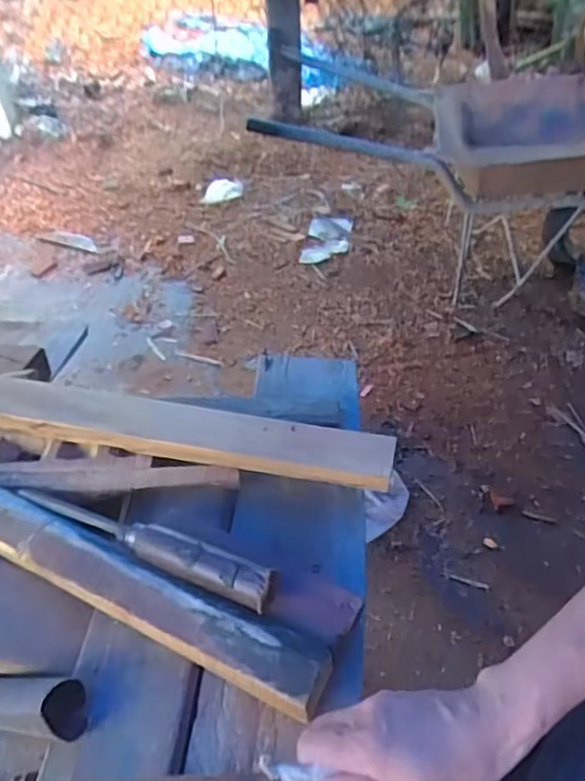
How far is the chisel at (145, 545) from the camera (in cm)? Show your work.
Endpoints: (22, 489), (270, 600)
Physical size ≈ 21.3 cm
Size in pixels = √((270 - 22)² + (600 - 489)²) = 272 px
Focal length ≈ 620 px
Distance = focal length × physical size / size in pixels = 620 × 21.3 / 272 = 48.6 cm
